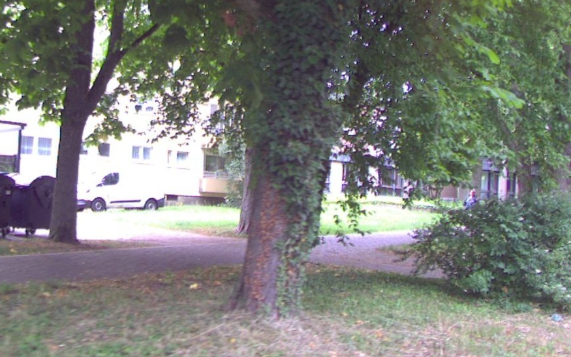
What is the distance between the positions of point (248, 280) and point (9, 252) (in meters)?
6.59

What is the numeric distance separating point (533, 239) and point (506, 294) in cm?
91

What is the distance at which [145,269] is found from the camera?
9889 mm

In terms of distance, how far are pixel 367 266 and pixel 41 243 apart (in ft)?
20.0

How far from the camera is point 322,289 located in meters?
8.60

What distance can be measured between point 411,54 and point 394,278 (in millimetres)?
3816

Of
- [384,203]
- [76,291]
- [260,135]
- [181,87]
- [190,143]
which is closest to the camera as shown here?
[260,135]

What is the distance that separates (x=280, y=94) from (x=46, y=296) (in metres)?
3.31

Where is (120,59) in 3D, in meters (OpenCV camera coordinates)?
(-3.61, -2.53, 13.90)

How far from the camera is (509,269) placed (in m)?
9.36

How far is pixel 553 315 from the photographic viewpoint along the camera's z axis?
27.6ft

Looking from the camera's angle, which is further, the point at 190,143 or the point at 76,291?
the point at 190,143

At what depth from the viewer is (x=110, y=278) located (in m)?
8.61

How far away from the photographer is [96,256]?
11007mm

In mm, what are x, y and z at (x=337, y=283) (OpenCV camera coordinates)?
(699, 1432, 9500)

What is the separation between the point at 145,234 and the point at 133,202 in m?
12.4

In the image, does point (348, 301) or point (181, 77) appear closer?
point (348, 301)

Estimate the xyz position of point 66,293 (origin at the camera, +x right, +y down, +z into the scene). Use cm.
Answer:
(-243, 124, 692)

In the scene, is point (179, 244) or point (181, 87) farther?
point (179, 244)

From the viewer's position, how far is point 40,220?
14327 mm

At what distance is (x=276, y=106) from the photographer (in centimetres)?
560

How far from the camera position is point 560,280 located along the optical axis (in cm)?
895

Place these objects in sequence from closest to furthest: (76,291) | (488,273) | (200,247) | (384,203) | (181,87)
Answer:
(76,291)
(488,273)
(181,87)
(200,247)
(384,203)
